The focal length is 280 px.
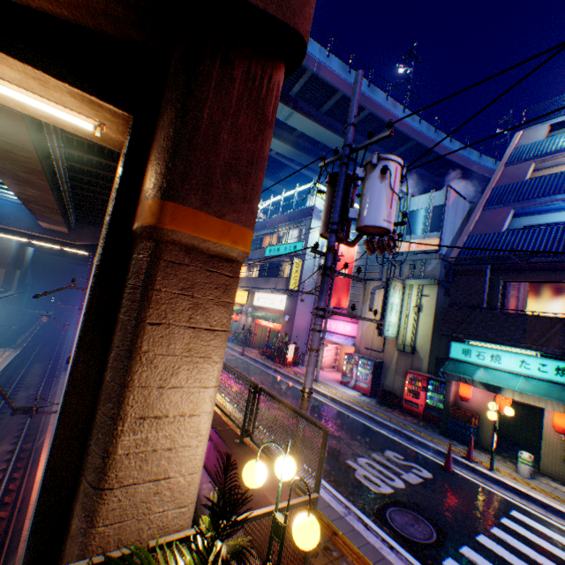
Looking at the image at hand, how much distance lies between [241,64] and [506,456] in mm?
15238

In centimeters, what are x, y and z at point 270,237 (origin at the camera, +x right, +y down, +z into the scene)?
(-118, -448, 2786)

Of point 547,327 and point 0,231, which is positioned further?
point 0,231

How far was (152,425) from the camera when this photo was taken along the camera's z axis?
3553 millimetres

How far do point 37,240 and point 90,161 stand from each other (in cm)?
2020

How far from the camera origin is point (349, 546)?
516 cm

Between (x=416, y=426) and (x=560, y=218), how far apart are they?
35.7ft

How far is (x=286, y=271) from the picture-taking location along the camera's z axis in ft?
83.1

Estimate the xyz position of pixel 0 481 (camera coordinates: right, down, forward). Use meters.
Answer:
(-14.67, 10.36, 14.70)

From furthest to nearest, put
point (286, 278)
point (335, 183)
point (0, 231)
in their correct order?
point (0, 231), point (286, 278), point (335, 183)

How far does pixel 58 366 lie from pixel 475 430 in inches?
1650

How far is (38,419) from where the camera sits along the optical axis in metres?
21.1

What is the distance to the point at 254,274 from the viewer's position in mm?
29984

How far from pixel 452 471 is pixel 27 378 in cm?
3706

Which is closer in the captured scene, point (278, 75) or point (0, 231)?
point (278, 75)

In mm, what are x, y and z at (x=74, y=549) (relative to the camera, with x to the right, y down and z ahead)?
(-2392, 3072, 3250)

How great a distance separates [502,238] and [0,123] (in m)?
17.7

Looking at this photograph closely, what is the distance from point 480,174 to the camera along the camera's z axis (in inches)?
1361

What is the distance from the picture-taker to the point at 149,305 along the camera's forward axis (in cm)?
351

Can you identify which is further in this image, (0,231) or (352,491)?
(0,231)

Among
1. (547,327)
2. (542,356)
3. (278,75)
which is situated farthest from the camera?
(542,356)

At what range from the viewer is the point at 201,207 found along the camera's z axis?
3.73 m

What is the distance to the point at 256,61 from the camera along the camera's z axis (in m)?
4.14
